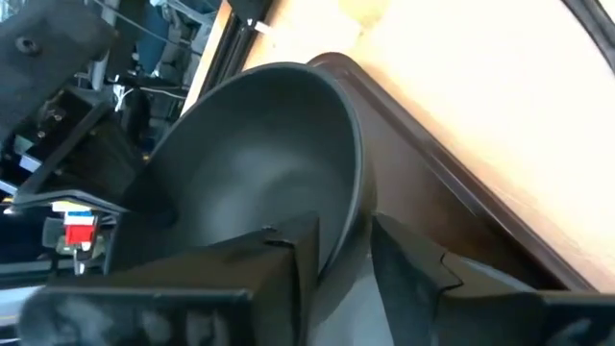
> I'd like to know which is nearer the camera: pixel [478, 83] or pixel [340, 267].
pixel [340, 267]
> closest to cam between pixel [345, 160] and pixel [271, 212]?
pixel [345, 160]
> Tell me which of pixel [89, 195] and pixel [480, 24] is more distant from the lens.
pixel [480, 24]
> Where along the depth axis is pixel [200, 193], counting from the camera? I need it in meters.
approx. 0.194 m
